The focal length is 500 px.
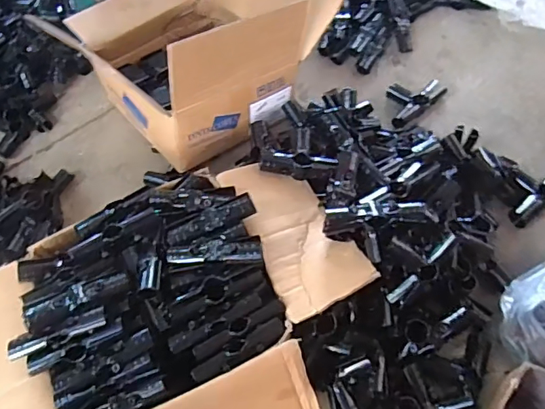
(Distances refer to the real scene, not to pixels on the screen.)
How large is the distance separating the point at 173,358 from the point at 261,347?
113 millimetres

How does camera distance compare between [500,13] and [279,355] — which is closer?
[279,355]

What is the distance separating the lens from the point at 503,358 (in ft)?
2.529

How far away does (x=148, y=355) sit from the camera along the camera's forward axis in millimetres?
631

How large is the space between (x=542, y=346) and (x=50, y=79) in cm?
103.9

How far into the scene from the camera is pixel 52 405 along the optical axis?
63.7 cm

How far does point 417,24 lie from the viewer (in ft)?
3.902

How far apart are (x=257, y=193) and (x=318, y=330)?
8.52 inches

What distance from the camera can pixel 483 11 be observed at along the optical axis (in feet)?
3.798

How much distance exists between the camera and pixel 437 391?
72.4 cm

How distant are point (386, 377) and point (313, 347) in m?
0.118

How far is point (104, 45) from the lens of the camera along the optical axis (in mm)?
976

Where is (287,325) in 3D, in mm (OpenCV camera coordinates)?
(17, 157, 675)

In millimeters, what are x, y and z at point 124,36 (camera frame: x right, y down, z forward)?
(-311, -354, 994)

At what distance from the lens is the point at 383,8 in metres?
1.126

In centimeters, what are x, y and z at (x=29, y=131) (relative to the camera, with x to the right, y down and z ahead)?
(-52.3, -15.7, 101.9)

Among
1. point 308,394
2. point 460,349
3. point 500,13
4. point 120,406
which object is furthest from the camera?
point 500,13

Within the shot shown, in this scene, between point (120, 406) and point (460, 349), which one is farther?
point (460, 349)

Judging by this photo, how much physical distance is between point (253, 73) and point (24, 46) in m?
0.574

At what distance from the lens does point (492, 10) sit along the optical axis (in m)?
1.146

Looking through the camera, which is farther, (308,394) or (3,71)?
(3,71)

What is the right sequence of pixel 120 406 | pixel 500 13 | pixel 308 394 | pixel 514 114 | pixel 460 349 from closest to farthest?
pixel 120 406 < pixel 308 394 < pixel 460 349 < pixel 514 114 < pixel 500 13

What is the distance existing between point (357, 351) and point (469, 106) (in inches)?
21.99
